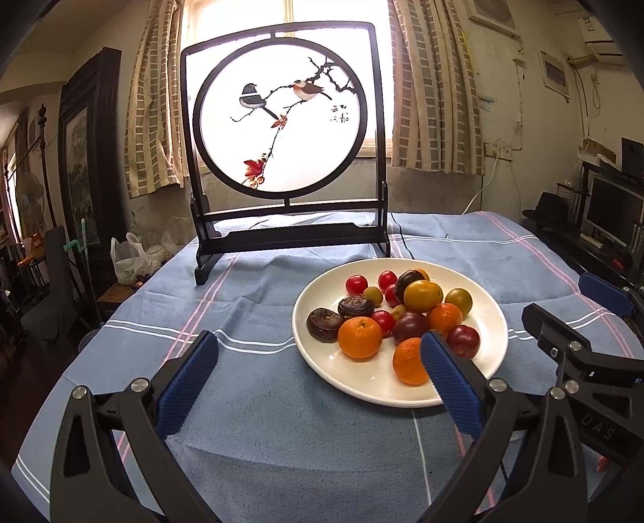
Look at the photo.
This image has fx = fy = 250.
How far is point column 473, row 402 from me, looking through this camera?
Approx. 2.3 inches.
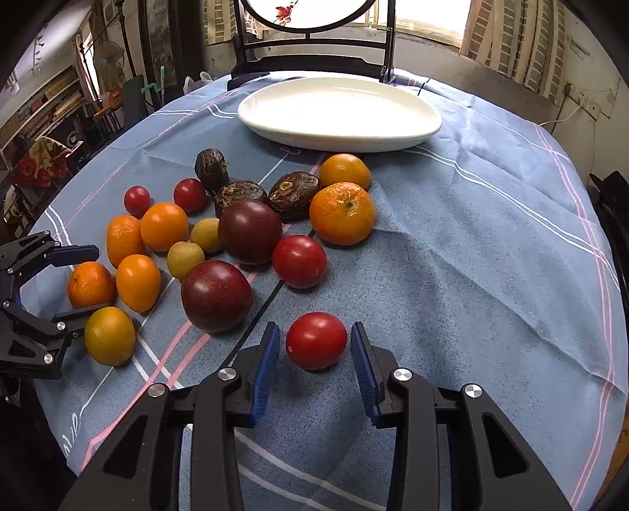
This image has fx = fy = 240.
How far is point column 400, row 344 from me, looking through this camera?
Approx. 4.8 inches.
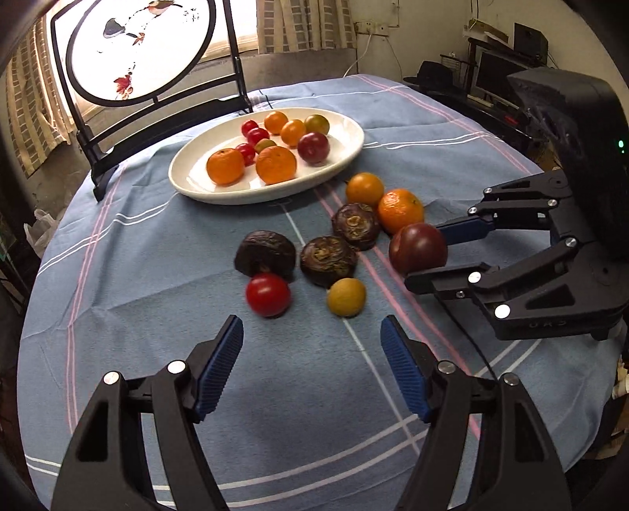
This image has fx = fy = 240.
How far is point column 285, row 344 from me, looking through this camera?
Approx. 6.0 inches.
